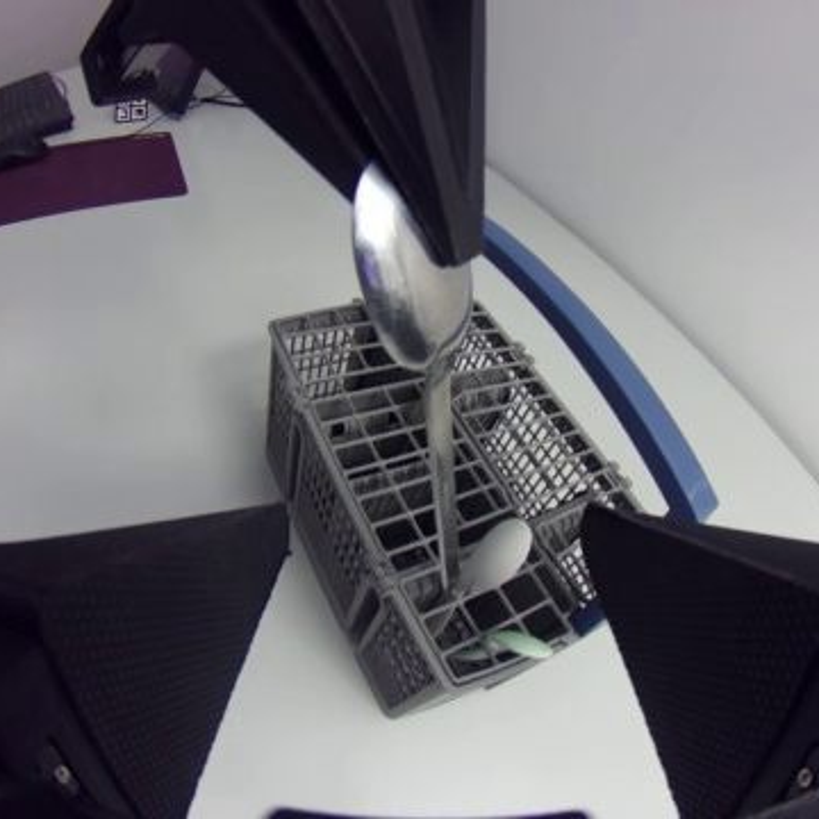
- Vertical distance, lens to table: 0.31m
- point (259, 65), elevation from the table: 0.29m
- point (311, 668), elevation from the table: 0.00m
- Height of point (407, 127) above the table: 0.29m
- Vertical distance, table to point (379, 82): 0.29m
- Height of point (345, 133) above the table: 0.28m
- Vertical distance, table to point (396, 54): 0.30m
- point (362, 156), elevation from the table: 0.28m
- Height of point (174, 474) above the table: 0.00m
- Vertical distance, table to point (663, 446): 0.21m
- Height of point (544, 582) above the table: 0.12m
